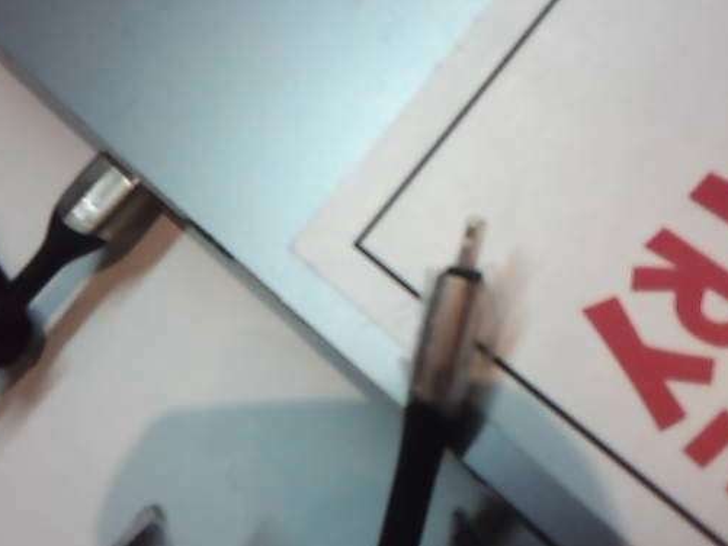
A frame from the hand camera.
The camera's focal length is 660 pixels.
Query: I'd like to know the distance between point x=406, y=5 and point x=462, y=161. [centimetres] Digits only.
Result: 3.1
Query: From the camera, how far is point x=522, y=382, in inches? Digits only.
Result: 3.6
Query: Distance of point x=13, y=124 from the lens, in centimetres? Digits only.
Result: 16.3
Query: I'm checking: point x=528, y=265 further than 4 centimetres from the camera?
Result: yes
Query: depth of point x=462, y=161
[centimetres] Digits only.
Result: 10.1
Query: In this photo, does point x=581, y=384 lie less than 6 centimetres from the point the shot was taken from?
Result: no
